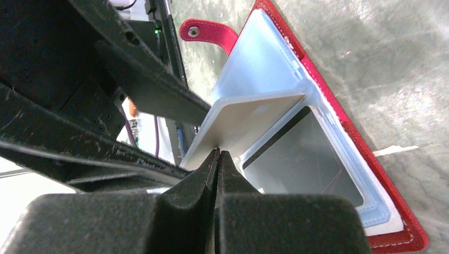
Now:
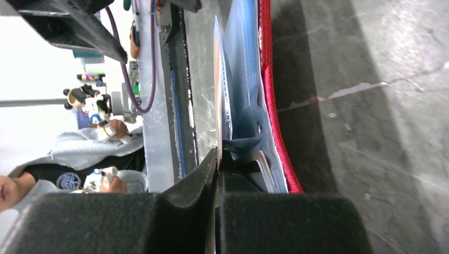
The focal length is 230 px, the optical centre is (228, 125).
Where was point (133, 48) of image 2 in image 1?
[132, 107]
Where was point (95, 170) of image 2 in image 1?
hidden
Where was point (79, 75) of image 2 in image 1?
hidden
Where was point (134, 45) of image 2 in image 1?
[132, 105]
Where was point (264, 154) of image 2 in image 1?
hidden
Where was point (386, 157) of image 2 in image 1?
[437, 217]
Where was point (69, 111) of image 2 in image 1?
hidden
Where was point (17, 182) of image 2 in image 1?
out of view
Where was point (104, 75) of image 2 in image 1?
hidden
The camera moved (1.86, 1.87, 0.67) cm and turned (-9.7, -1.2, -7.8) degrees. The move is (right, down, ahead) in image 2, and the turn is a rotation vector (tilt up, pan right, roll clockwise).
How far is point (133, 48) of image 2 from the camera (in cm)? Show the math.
In image 1: (132, 107)
Lens distortion: small
Corrected for the turn = (132, 107) rotated by (9.7, 1.2, 7.8) degrees = (141, 54)
Parallax in x = 141 - 133 = 8 px, too small to triangulate
Depth by eye: about 68.7 cm
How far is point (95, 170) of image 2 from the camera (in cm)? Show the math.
In image 1: hidden, so can't triangulate
Depth by eye: about 108.1 cm
